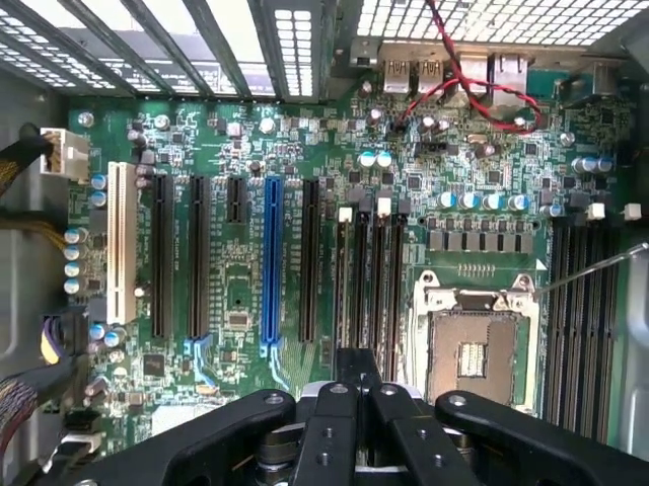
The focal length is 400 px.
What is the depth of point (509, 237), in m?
0.223
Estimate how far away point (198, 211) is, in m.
0.215
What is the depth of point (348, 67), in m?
0.213
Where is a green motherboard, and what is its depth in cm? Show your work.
Pixel: (213, 154)
Edges: (83, 276), (550, 248)
Size in pixels = √((550 - 83)² + (276 - 248)²) = 468 px
Real size ≈ 26.6 cm
Distance from the camera = focal length · real size / size in pixels = 400 · 26.6 / 468 = 22.7 cm
